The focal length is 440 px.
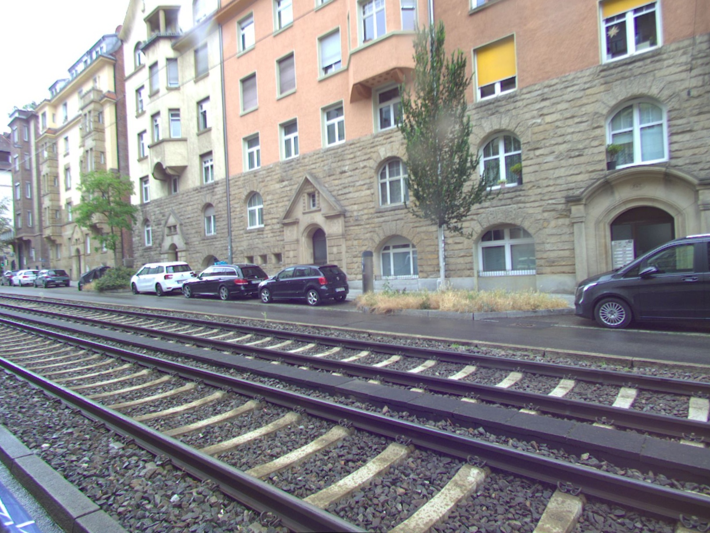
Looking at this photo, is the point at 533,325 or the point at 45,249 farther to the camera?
the point at 45,249

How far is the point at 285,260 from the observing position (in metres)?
22.9

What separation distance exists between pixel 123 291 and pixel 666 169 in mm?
26737

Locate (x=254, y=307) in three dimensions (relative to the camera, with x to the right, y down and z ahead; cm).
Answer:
(-374, 148, 1624)

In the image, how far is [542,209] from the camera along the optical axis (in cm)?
1496

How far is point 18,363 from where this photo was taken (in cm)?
732

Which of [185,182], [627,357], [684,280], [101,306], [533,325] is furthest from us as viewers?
[185,182]

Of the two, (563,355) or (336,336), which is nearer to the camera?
(336,336)

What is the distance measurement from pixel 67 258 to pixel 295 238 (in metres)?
33.4

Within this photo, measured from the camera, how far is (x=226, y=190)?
2623 cm

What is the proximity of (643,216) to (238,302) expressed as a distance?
576 inches

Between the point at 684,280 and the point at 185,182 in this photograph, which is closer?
the point at 684,280

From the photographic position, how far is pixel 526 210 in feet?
50.1

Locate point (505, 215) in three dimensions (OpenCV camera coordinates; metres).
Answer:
(5.26, -1.73, 15.72)

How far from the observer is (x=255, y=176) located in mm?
24336

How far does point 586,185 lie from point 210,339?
39.6 feet

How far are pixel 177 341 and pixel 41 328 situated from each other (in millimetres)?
5487

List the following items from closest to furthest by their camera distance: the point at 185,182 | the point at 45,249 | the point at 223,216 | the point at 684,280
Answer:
the point at 684,280 → the point at 223,216 → the point at 185,182 → the point at 45,249

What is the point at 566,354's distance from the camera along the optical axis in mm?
14413

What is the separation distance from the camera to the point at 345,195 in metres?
20.4

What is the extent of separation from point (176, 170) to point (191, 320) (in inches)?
804

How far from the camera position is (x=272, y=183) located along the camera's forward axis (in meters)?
23.5

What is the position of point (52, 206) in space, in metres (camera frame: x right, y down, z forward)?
(-30.63, -5.90, 43.73)
